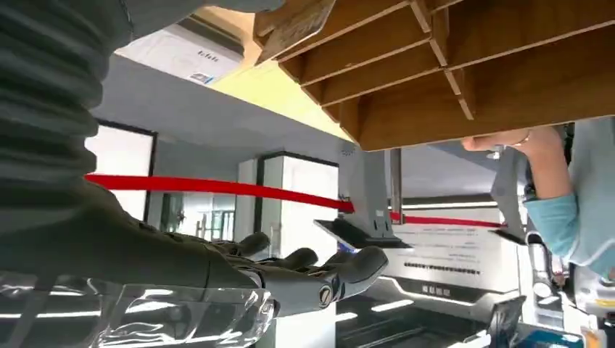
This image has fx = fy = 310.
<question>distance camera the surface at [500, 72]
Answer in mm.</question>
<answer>214</answer>
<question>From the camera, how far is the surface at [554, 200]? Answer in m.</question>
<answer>0.687</answer>
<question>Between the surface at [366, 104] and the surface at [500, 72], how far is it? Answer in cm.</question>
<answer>10.8</answer>
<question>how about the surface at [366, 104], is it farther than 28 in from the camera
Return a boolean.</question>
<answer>False</answer>
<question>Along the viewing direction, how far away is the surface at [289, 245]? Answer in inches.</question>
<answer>138.9</answer>
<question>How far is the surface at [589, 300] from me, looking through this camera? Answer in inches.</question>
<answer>59.5</answer>
